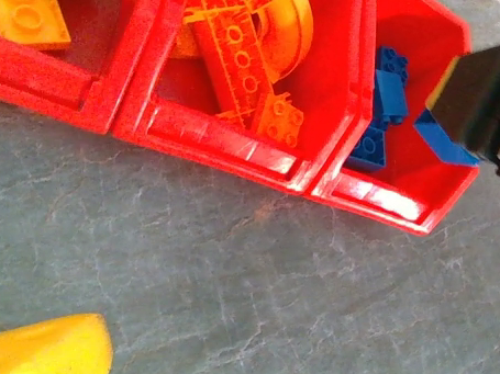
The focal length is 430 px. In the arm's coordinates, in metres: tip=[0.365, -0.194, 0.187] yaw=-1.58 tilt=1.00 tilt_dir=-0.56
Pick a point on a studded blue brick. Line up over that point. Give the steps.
Studded blue brick: at (389, 95)
Going straight down, the gripper lands at: (112, 331)
Error right in the picture ≈ 0.179 m
Error up in the picture ≈ 0.182 m
Picture right, in the arm's axes = (cos(yaw), sin(yaw)) = (cos(-1.58), sin(-1.58)) = (-0.009, -1.000)
Picture up, in the arm's axes = (-sin(yaw), cos(yaw)) = (1.000, -0.009)
Move = error right · picture right + error up · picture up = 0.179 · (-0.009, -1.000) + 0.182 · (1.000, -0.009) = (0.180, -0.181) m
Goal = tip + move = (0.365, -0.194) + (0.180, -0.181) = (0.545, -0.375) m
Distance to move = √(0.180² + (-0.181)²) = 0.255 m
Already lined up (within 0.02 m)? 0.255 ≥ 0.02, so no
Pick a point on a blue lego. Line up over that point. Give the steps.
Blue lego: at (423, 123)
Going straight down, the gripper lands at: (112, 331)
Error right in the picture ≈ 0.147 m
Error up in the picture ≈ 0.124 m
Picture right, in the arm's axes = (cos(yaw), sin(yaw)) = (cos(-1.58), sin(-1.58)) = (-0.009, -1.000)
Picture up, in the arm's axes = (-sin(yaw), cos(yaw)) = (1.000, -0.009)
Move = error right · picture right + error up · picture up = 0.147 · (-0.009, -1.000) + 0.124 · (1.000, -0.009) = (0.123, -0.148) m
Goal = tip + move = (0.365, -0.194) + (0.123, -0.148) = (0.488, -0.342) m
Distance to move = √(0.123² + (-0.148)²) = 0.192 m
Already lined up (within 0.02 m)? 0.192 ≥ 0.02, so no
